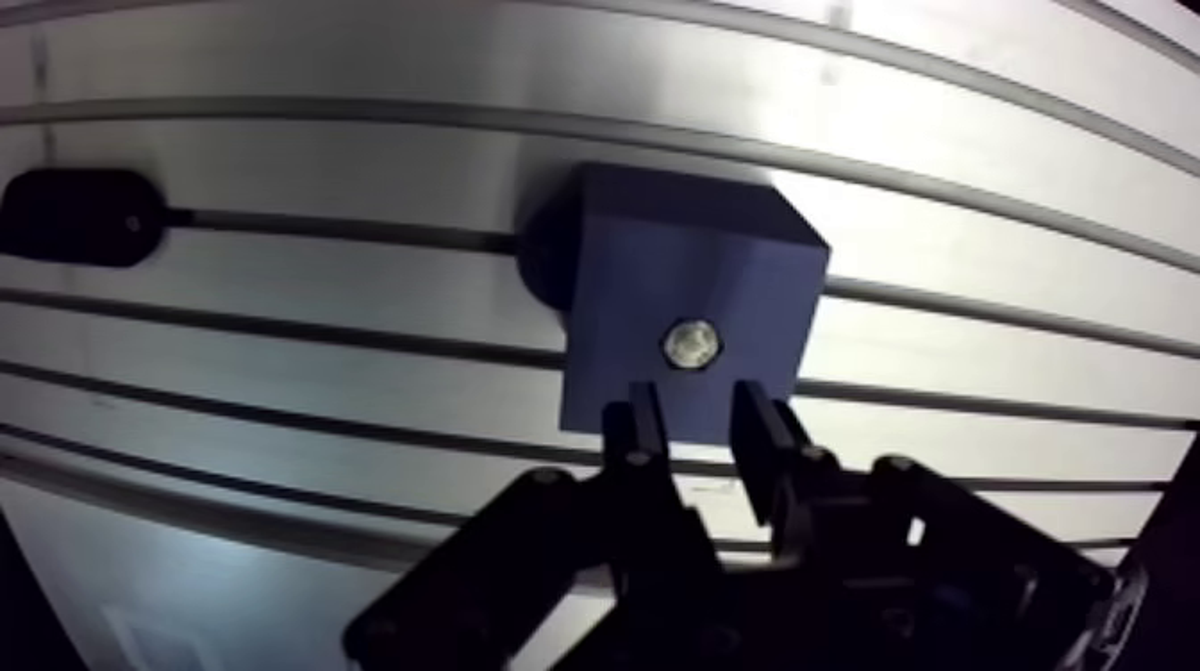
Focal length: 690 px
The bolt at (691, 343) appears at a camera distance of 20.8 cm.
Side to side, the width of the bolt at (691, 343) is about 1.7 cm.
The distance between the lens and the blue block at (625, 268) is 19.7 cm.
Measured in 3D, the distance from the blue block at (625, 268) to the bolt at (691, 343) is 3.2 cm.
